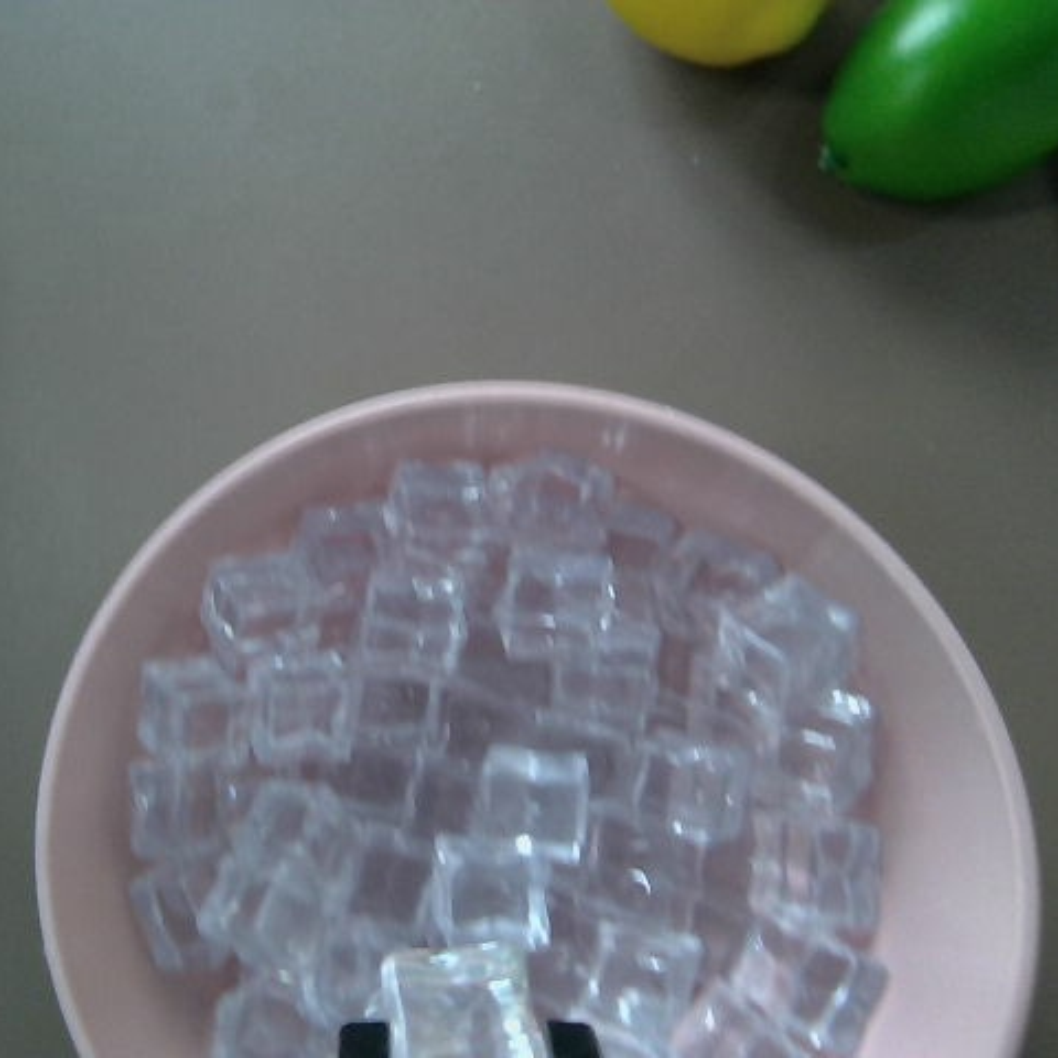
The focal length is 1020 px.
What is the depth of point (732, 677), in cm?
23.9
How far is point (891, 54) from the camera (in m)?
0.247
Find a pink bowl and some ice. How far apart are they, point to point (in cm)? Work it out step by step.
Pink bowl: pixel (957, 942), depth: about 21.4 cm
Ice: pixel (532, 803), depth: about 24.4 cm
Difference in the image plane: about 8.8 cm
Depth difference = 24.4 - 21.4 = 3.0 cm
Total distance = sqrt(difference in the image plane^2 + depth difference^2) = sqrt(8.8^2 + 3.0^2) = 9.3 cm
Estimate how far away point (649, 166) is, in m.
0.301
